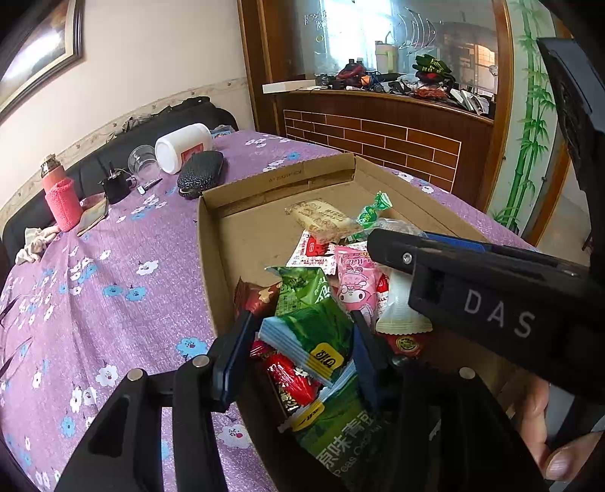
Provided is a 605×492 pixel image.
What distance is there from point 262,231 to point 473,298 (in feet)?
0.687

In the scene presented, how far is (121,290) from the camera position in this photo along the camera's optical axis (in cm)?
18.4

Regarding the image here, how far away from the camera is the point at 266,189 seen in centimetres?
26.5

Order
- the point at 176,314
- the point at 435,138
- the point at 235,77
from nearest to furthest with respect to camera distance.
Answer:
the point at 176,314
the point at 435,138
the point at 235,77

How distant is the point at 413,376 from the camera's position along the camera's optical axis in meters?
0.064

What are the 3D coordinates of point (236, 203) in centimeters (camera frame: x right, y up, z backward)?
(-7.5, 5.9, -26.0)

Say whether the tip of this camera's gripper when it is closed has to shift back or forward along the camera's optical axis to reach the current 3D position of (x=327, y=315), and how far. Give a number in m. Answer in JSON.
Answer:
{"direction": "back", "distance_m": 0.032}

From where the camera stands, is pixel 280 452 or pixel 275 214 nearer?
pixel 280 452

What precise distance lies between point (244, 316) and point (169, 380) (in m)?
0.046

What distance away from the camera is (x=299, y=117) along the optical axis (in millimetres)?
1081

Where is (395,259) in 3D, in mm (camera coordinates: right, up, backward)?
(46, -3, -107)

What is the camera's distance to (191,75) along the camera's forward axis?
1138mm

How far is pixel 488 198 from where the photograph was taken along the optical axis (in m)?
0.621

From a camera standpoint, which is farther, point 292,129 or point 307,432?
point 292,129

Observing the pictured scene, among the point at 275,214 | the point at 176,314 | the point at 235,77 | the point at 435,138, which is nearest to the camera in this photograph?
the point at 176,314

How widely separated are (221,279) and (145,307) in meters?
0.080

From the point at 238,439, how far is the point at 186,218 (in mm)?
256

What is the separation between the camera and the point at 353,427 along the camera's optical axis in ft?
0.245

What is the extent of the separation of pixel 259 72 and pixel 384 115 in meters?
1.037

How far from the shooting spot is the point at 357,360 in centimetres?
9.1

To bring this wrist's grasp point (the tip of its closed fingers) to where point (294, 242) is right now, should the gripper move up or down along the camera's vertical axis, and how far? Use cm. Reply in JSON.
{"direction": "up", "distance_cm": 4.7}

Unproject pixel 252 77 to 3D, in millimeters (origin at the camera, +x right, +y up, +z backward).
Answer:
(-328, 1196, -1215)

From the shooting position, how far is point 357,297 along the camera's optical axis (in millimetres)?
136

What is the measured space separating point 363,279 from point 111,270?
273 millimetres

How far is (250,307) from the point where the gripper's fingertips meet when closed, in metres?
0.030

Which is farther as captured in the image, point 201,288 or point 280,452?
point 201,288

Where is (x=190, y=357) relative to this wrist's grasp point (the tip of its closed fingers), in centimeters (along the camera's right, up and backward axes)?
(-7.7, -3.8, -0.8)
